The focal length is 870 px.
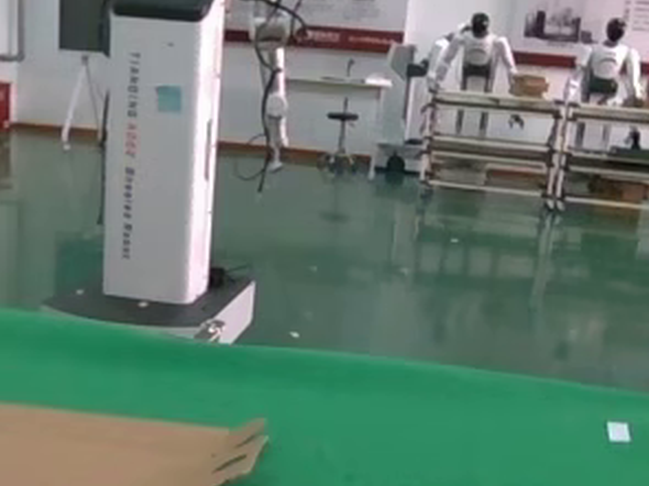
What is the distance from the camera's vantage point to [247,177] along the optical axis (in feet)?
20.183

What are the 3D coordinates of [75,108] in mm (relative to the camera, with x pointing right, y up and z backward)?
(-2020, 1084, -7030)

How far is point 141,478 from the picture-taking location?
0.522 meters

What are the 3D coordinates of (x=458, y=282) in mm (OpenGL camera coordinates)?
(637, -193, -4128)

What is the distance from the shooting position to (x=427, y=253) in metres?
4.597

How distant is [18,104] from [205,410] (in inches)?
280.33

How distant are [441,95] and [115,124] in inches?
159.24

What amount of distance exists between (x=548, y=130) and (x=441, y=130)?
2.502 ft

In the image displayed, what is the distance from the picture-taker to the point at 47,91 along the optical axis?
7.195m

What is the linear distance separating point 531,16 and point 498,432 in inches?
248.54

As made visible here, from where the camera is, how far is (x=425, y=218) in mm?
5407

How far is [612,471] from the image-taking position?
24.46 inches

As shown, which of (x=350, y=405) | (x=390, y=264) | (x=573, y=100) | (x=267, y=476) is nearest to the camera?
(x=267, y=476)

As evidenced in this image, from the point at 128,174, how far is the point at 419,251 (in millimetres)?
2376

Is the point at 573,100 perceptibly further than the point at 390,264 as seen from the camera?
Yes

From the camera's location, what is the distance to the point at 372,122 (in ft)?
22.111

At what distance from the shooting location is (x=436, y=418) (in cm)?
69.2

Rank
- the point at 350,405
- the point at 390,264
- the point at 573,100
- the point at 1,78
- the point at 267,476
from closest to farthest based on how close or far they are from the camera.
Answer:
the point at 267,476, the point at 350,405, the point at 390,264, the point at 573,100, the point at 1,78

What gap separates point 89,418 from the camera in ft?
2.142

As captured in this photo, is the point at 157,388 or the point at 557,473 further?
the point at 157,388

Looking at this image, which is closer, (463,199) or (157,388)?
(157,388)

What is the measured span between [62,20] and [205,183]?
4.846 metres

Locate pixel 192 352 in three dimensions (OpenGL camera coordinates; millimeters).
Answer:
(-124, -104, -804)
